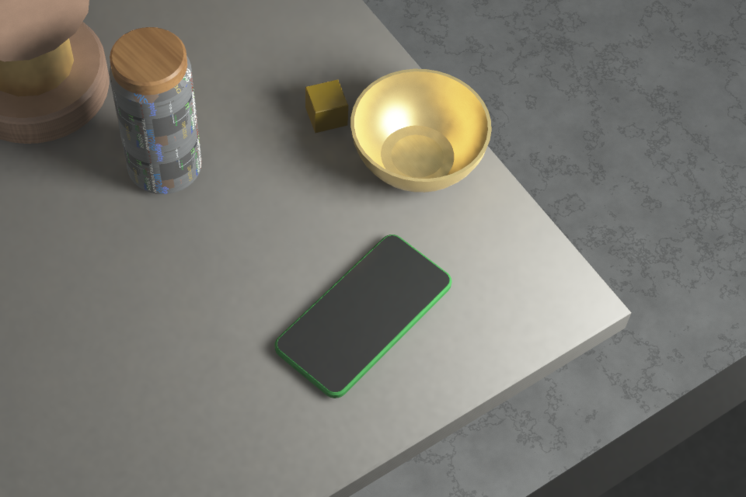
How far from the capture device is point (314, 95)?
3.922 ft

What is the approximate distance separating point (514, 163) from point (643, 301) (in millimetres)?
309

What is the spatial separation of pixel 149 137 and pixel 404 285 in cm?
23.8

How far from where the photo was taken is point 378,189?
1.182 m

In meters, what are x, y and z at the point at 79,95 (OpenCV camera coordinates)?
(-0.252, -0.132, 1.179)

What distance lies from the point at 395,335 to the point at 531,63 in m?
1.292

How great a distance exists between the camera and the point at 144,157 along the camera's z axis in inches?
44.09

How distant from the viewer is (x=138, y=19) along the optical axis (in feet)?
4.173

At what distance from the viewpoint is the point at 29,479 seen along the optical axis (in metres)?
1.030

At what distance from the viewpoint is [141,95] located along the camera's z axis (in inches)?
41.59

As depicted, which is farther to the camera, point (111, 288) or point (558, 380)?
point (558, 380)

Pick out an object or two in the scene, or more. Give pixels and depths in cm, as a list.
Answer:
- bowl (420, 129): 121.2 cm
- block (326, 106): 119.0 cm

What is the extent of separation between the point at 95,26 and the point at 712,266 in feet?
3.834

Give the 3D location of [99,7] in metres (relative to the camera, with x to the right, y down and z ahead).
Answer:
(-0.255, -0.224, 1.278)

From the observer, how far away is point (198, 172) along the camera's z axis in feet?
3.847

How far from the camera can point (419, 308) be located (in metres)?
1.112

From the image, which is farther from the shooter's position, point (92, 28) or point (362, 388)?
point (92, 28)
